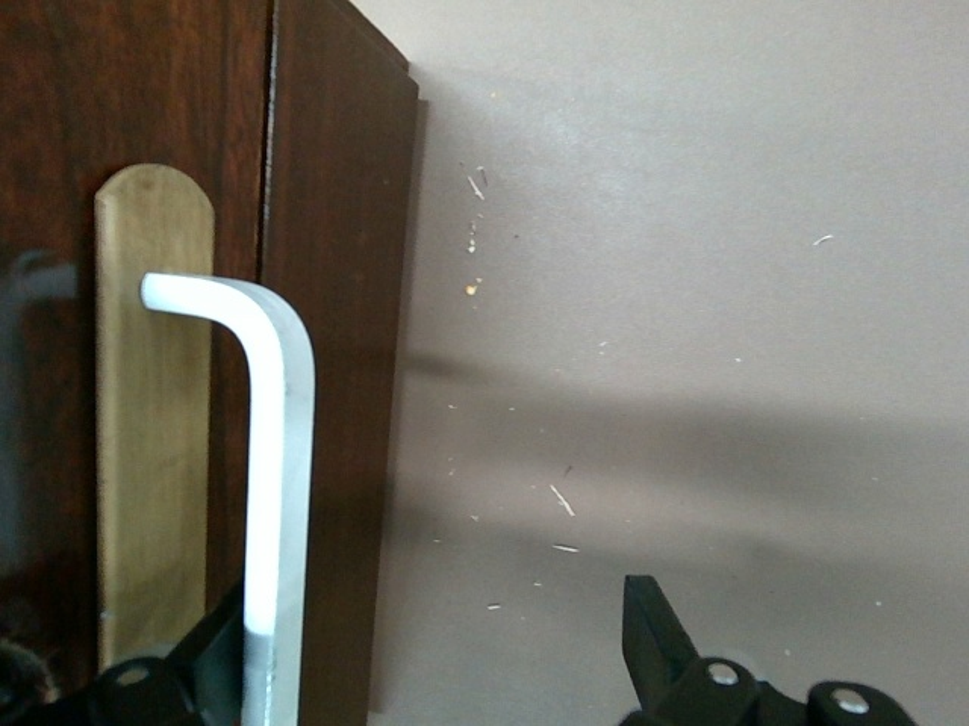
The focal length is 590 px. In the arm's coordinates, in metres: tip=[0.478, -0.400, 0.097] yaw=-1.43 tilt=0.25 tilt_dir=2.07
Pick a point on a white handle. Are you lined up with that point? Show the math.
White handle: pixel (267, 325)
Spot straight below the gripper: (521, 465)
Gap right in the picture ≈ -0.019 m
Gap up in the picture ≈ 0.079 m
Picture right, in the arm's axes = (cos(yaw), sin(yaw)) = (cos(-1.43), sin(-1.43)) = (0.140, -0.990)
Picture up, in the arm's axes = (-sin(yaw), cos(yaw)) = (0.990, 0.140)
Move = gap right × picture right + gap up × picture up = -0.019 × (0.140, -0.990) + 0.079 × (0.990, 0.140) = (0.076, 0.030) m
Target = tip + move = (0.478, -0.400) + (0.076, 0.030) = (0.554, -0.370) m
Distance to move = √(0.076² + 0.030²) = 0.082 m
Lined up (within 0.02 m)? 0.082 ≥ 0.02, so no
